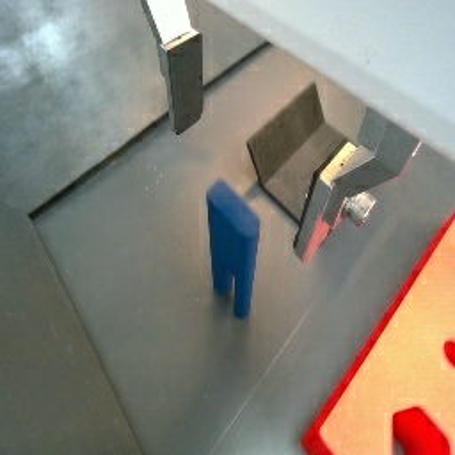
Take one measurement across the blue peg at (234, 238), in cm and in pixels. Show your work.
Physical span ~ 9.8 cm
Edges: (231, 190), (240, 317)
Span in the image = sqrt((240 - 231)**2 + (317 - 190)**2) = 127 px
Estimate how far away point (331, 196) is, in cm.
9.9
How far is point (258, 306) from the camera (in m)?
0.25
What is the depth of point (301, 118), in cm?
33.1
